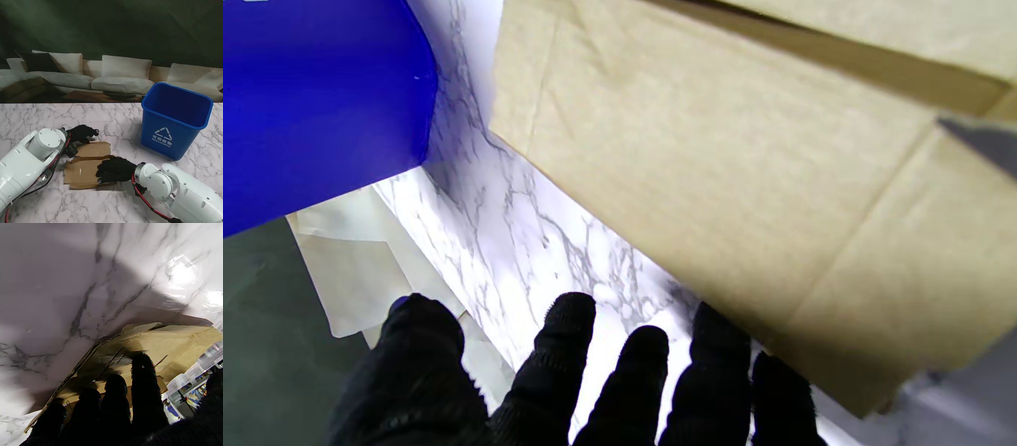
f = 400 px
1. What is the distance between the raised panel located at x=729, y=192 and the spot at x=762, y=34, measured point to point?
0.036 m
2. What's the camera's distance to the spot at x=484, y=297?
0.389 m
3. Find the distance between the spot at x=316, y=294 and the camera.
0.649 m
